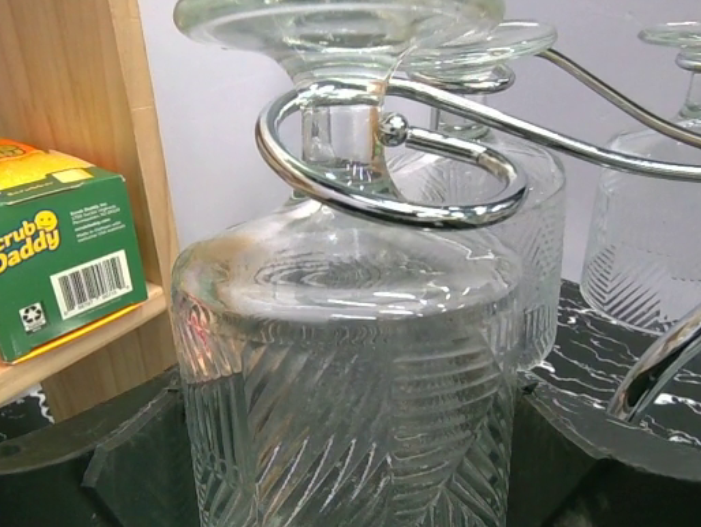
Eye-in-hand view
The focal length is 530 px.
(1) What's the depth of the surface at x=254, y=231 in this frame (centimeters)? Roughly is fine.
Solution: Maybe 9 centimeters.
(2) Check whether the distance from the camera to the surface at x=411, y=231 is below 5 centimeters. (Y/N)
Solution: N
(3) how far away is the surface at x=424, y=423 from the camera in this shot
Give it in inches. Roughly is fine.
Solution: That's 3 inches.
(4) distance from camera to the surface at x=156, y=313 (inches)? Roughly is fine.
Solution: Maybe 11 inches.
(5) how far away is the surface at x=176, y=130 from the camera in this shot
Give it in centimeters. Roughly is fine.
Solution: The camera is 56 centimeters from the surface at x=176, y=130.
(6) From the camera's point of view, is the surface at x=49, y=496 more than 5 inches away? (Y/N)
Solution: N
